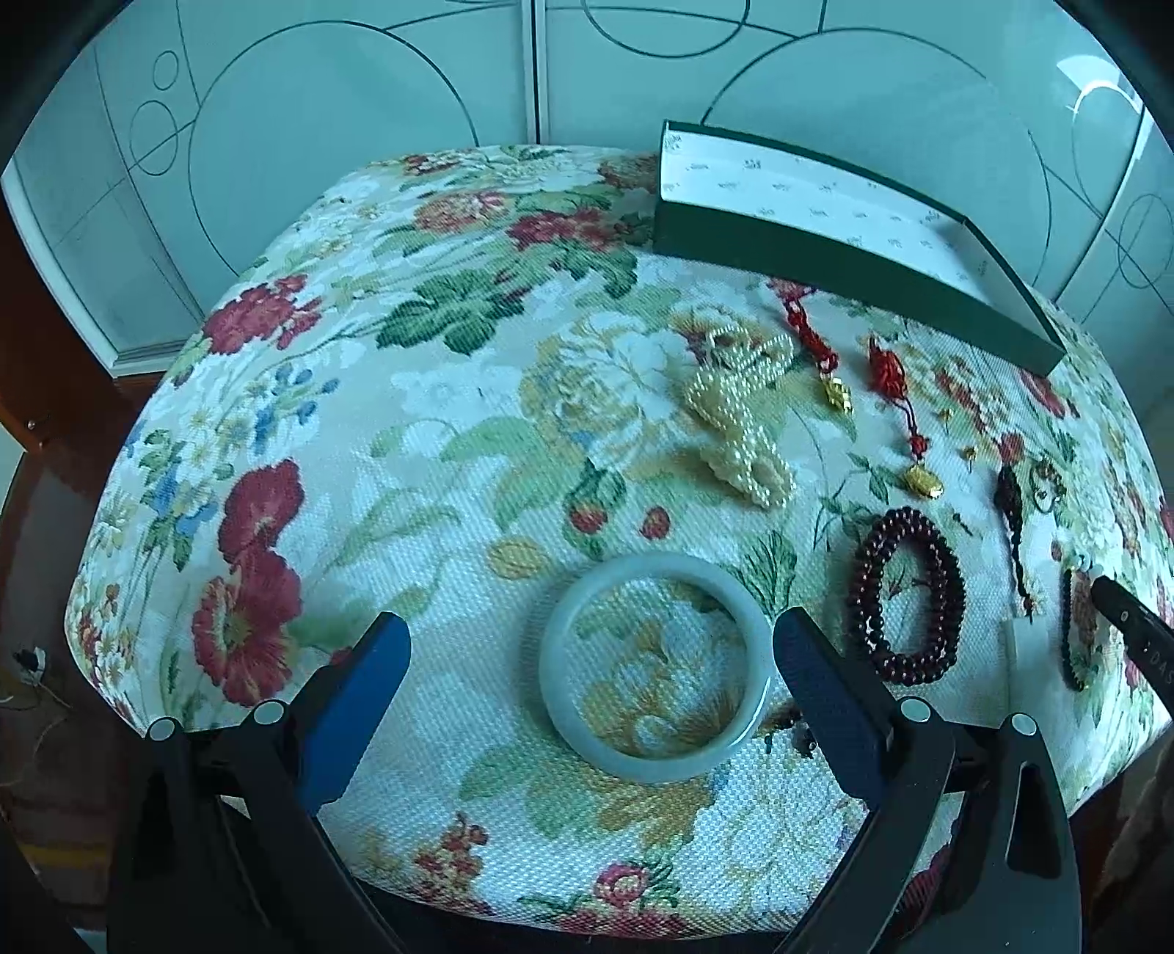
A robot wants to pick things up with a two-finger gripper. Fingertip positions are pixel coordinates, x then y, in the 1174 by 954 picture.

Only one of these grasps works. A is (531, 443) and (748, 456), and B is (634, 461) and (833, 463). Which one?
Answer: B

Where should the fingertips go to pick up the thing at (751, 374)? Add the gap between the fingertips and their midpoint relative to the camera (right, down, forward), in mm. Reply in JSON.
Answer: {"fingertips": [[657, 382], [772, 409]], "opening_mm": 49, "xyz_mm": [50, -38, 173]}

